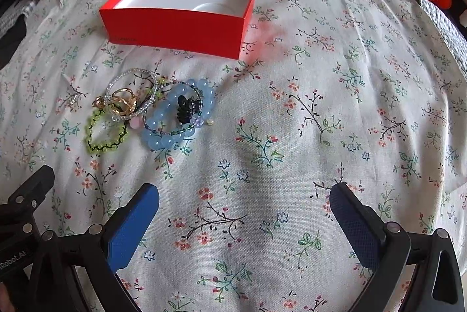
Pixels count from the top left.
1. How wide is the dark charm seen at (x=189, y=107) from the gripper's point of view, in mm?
Probably around 20 mm.
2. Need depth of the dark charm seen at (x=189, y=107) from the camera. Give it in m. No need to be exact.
0.18 m from the camera.
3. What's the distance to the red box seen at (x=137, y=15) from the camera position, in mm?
Approximately 172 mm.
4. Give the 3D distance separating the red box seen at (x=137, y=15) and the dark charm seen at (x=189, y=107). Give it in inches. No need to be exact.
5 in
